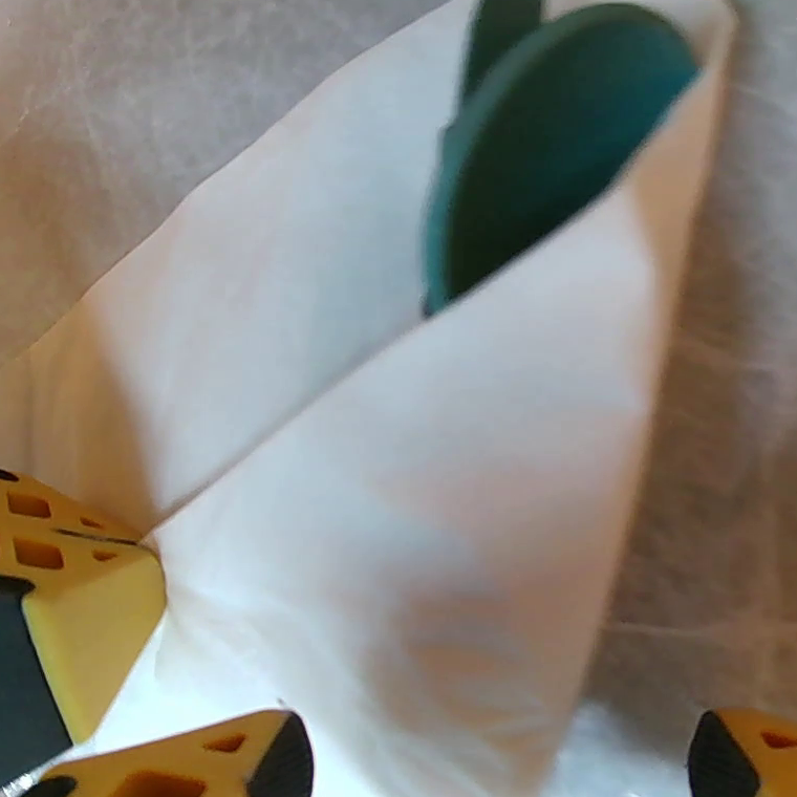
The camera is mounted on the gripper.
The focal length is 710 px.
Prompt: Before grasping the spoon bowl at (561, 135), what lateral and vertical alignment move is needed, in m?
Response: 0.007 to the right; 0.072 up

